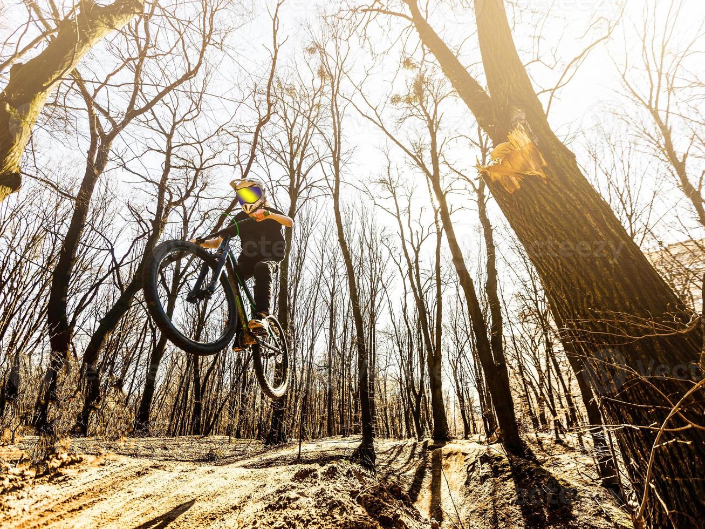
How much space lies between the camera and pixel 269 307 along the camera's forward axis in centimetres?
425

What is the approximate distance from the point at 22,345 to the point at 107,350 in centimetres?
751

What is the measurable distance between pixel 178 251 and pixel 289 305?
12698 mm

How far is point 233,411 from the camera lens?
17834 millimetres

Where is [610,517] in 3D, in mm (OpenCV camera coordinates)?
(3138, 3068, 3804)

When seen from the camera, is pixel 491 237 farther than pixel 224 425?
No

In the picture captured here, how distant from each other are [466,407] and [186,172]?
18.8 m

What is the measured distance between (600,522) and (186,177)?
11.5m

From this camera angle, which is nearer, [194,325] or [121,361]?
[121,361]

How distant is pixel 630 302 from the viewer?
1.84 meters

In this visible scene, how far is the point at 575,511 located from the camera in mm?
4163

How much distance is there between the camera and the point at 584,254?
6.79 ft

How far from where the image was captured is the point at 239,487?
426cm

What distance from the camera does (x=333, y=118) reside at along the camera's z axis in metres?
9.79

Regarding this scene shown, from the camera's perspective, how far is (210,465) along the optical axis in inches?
243

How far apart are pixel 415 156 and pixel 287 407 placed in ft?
29.8

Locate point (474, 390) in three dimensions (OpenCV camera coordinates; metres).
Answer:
(7.91, 8.13, 20.29)

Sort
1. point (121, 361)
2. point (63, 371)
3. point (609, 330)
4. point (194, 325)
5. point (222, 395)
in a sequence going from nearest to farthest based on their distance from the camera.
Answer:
point (609, 330) → point (63, 371) → point (121, 361) → point (194, 325) → point (222, 395)

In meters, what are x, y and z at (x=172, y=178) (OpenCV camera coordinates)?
(-5.41, -2.58, 9.56)

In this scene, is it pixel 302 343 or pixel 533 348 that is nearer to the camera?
pixel 533 348

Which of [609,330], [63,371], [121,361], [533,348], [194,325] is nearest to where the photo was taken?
[609,330]

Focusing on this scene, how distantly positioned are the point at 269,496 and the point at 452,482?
16.5ft

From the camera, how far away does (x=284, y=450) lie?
8.34 meters
